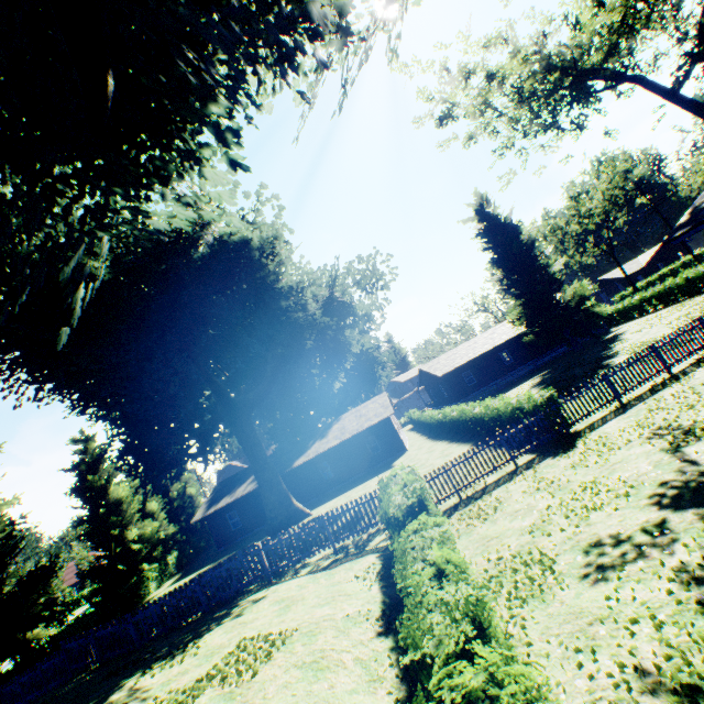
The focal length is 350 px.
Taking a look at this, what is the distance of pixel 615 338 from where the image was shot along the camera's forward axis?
1237 inches

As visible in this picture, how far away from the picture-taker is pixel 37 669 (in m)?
15.2

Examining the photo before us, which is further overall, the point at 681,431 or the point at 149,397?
the point at 149,397

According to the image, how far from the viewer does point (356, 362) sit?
52719mm

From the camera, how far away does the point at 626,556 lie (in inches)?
246

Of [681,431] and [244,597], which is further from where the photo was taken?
[244,597]

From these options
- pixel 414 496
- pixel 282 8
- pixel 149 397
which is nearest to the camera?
pixel 282 8

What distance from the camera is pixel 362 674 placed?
6027 millimetres

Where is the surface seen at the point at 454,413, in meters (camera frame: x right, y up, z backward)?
(7.40, -4.39, -25.33)

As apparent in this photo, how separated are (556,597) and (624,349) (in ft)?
79.7

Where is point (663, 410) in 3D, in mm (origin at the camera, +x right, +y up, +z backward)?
(10001, -1887, -11289)

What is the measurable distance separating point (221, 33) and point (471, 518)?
12.1 m

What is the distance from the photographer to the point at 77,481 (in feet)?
111

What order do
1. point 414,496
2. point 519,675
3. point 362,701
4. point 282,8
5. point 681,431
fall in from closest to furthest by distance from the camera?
1. point 519,675
2. point 282,8
3. point 362,701
4. point 414,496
5. point 681,431

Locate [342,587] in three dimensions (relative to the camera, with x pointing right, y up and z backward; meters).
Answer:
(-0.25, -6.27, -9.35)

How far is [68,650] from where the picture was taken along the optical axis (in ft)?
46.3

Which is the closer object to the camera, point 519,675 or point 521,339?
point 519,675

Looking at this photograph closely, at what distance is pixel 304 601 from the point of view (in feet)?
30.0

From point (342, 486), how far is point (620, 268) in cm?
5817

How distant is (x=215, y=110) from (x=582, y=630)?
30.3 feet

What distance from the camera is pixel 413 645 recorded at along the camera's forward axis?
4199 millimetres

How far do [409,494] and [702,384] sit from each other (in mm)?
10745

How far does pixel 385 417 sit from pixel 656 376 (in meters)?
19.9
